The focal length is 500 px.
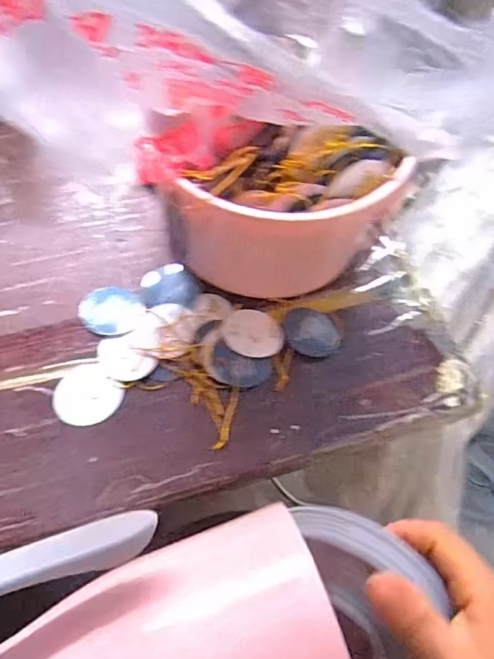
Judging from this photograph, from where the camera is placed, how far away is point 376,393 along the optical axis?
1.421 ft

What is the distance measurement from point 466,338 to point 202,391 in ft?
0.956

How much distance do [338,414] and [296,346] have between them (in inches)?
2.69

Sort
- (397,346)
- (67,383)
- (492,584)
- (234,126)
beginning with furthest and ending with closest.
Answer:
(397,346) → (67,383) → (234,126) → (492,584)

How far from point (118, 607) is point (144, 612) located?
0.051 feet

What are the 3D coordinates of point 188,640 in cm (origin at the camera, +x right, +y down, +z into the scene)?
(-3.2, 17.0, 27.3)

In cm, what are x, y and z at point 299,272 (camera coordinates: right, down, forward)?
(4.7, -5.1, 45.2)

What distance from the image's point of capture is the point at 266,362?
1.414 feet

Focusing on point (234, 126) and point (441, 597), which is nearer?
point (441, 597)

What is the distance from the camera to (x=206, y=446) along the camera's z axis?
0.396 meters

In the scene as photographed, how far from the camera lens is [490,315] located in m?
0.519

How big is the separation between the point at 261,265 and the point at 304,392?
0.119m

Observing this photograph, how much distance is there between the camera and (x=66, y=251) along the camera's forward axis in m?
0.472

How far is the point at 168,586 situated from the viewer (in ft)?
0.946

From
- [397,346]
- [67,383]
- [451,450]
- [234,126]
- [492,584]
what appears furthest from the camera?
[451,450]

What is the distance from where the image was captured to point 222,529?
309 millimetres

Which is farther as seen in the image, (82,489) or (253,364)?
(253,364)

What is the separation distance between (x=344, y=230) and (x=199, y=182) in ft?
0.512

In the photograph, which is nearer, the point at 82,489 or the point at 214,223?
the point at 82,489

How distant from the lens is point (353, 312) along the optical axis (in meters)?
0.460

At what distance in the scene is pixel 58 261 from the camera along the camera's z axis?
18.34 inches

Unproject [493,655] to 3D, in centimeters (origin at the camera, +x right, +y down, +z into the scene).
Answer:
(12.6, 16.6, 25.4)

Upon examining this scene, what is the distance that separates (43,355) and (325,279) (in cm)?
26.0
